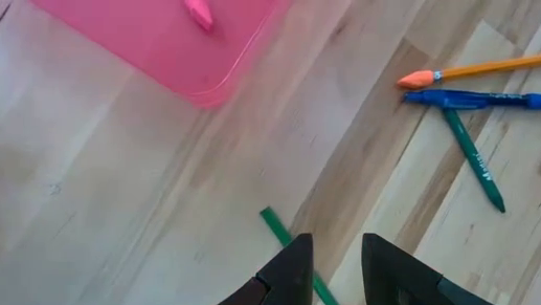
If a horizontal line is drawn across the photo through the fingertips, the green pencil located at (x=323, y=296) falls below it.
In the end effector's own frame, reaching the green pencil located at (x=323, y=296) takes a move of 0 centimetres left, 9 centimetres down and 10 centimetres forward.
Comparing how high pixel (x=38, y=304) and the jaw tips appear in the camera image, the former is lower.
